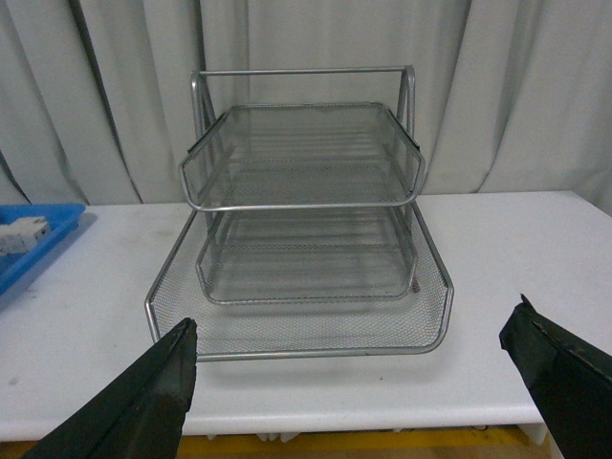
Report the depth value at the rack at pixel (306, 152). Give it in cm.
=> Along the camera's viewing axis, the rack at pixel (306, 152) is 70.2 centimetres out.
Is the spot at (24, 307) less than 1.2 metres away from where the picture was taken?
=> yes
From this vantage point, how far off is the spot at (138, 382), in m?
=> The spot at (138, 382) sits 0.075 metres from the camera.
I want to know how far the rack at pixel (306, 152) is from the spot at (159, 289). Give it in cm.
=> As the crow flies, the rack at pixel (306, 152) to the spot at (159, 289) is 44.0 centimetres.
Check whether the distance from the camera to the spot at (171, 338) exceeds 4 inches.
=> no
